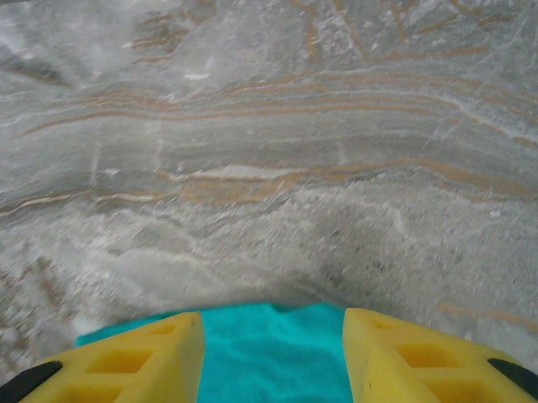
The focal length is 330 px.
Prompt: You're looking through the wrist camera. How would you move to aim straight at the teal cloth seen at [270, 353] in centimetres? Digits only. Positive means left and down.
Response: 0.1, 5.7

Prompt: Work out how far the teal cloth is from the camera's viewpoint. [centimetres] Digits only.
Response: 15.2

